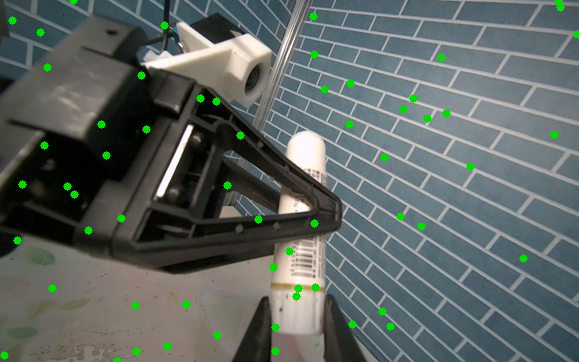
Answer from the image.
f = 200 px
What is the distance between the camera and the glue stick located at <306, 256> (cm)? That's 8.8 cm.
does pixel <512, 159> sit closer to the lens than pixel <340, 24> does yep
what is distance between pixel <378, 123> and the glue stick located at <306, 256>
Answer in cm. My estimate is 53.6 cm.
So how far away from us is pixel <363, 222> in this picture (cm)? Maybe 55.1 cm.
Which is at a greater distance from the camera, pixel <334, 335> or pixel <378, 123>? Pixel <378, 123> is deeper.
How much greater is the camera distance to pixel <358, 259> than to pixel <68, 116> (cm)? 50.5 cm, approximately.
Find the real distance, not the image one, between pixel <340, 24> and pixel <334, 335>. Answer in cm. Roughly 76.0 cm.
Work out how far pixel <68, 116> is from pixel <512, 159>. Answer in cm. I'd say 58.3 cm.
